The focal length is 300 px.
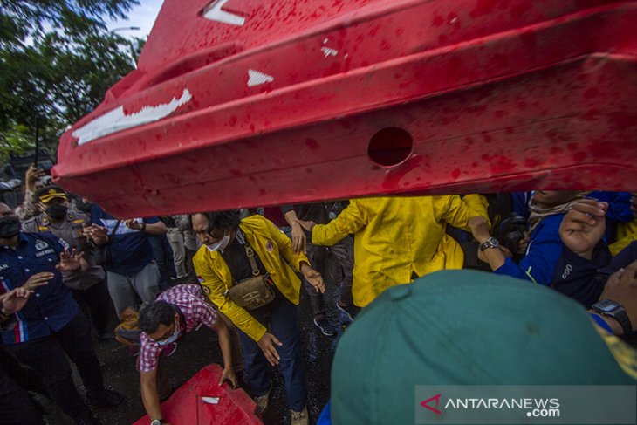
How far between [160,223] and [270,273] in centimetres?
207

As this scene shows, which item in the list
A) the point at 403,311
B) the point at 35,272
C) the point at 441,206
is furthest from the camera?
the point at 35,272

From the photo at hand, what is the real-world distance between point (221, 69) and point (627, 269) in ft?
5.77

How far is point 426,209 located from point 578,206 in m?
0.69

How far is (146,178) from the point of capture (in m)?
1.03

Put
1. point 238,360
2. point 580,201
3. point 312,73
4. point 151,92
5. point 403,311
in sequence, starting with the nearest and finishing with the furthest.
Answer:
point 403,311 < point 312,73 < point 151,92 < point 580,201 < point 238,360

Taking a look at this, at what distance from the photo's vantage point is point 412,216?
1816 mm

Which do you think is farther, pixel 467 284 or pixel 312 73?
pixel 312 73

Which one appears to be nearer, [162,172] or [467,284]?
[467,284]

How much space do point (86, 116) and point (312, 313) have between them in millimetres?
2971

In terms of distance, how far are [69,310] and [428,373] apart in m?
3.00

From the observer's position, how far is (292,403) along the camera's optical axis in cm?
230

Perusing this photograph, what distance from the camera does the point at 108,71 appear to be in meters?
5.32

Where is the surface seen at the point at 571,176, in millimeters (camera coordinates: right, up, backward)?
(563, 80, -667)

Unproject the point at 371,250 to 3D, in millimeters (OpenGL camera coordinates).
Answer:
(353, -257, -2004)

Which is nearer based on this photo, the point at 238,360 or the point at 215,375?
the point at 215,375

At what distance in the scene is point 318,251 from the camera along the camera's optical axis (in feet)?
11.5

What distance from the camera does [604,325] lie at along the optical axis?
1.11 metres

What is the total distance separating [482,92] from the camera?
0.64 metres

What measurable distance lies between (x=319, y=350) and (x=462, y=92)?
290cm

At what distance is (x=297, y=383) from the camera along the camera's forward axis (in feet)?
7.47

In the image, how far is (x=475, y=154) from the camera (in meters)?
0.72

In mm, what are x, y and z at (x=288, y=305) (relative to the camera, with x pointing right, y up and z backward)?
(-235, -728, -2336)
